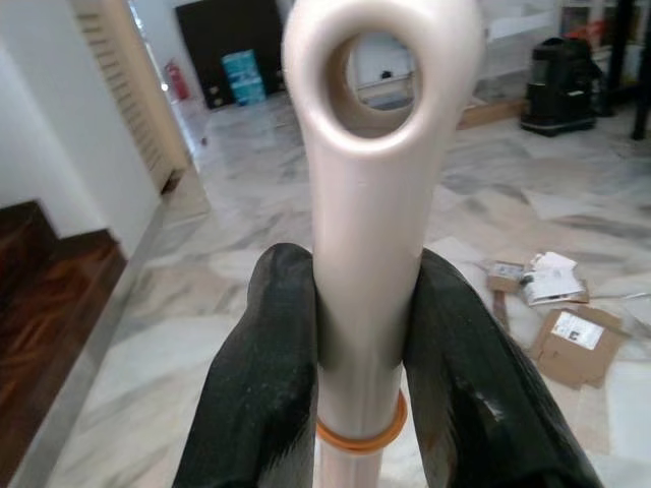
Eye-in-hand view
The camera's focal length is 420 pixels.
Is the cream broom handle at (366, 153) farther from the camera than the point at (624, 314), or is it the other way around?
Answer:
The point at (624, 314).
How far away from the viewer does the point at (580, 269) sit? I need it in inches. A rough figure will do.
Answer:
46 in.
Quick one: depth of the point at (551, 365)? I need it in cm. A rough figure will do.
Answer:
92 cm.
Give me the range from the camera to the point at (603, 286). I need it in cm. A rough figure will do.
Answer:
110 cm.
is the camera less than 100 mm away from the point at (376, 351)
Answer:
Yes.
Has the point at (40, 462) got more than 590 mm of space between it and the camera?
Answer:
Yes.
